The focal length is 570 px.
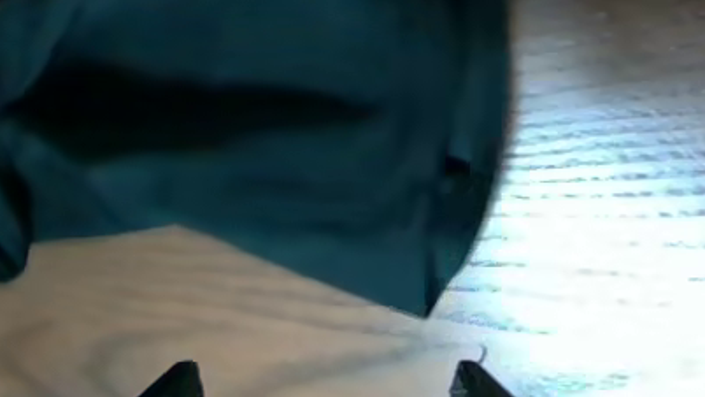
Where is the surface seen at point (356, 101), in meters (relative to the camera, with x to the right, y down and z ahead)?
(0.001, -0.027, 0.159)

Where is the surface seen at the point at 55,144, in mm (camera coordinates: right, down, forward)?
(-106, -19, 198)

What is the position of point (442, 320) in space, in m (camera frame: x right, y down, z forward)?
(0.028, 0.039, 0.182)

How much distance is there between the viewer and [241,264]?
0.703 feet

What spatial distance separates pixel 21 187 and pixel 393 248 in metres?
0.169

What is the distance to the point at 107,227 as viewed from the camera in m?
0.235

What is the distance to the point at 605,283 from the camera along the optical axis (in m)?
0.153

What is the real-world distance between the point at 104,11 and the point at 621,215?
166 millimetres

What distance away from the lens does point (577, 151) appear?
14.3 cm

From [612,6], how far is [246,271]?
14.9 centimetres

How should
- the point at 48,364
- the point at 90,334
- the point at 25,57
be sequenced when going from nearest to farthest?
1. the point at 25,57
2. the point at 90,334
3. the point at 48,364

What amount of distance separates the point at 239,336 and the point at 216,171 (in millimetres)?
85

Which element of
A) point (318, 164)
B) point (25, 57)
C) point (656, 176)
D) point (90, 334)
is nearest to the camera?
point (656, 176)

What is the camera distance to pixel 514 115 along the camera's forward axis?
0.147 meters

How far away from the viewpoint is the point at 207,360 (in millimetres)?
249

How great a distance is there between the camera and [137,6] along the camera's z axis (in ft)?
0.577

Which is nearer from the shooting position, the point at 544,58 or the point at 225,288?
the point at 544,58

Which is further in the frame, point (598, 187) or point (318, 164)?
point (318, 164)

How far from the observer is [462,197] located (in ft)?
0.523

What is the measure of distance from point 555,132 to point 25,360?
13.15 inches

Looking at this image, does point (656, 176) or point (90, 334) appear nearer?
point (656, 176)

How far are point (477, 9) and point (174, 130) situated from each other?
101 mm

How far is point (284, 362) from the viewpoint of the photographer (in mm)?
225
